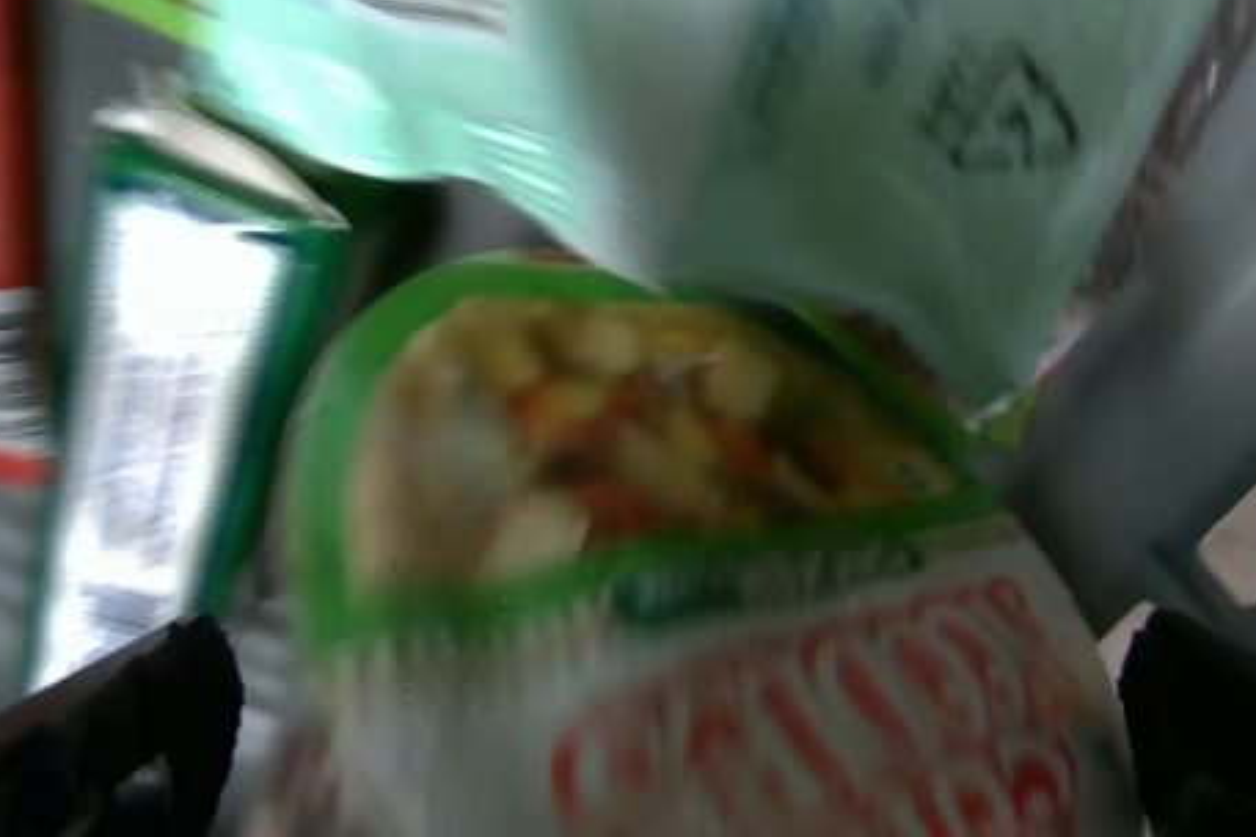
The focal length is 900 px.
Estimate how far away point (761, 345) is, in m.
0.100
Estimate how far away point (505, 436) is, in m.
0.081
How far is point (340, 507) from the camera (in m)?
0.072
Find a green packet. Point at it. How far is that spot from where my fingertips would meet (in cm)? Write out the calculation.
Where the fingertips would meet: at (676, 660), depth ≈ 9.5 cm
Green packet: at (216, 257), depth ≈ 9.8 cm
Forward = object depth - fingertip depth = 9.8 - 9.5 = 0.3 cm
Right of the fingertips ≈ -5.1 cm
Down from the fingertips ≈ -4.3 cm
Total distance = √(forward² + right² + down²) = √(0.3² + (-5.1)² + (-4.3)²) = 6.7 cm
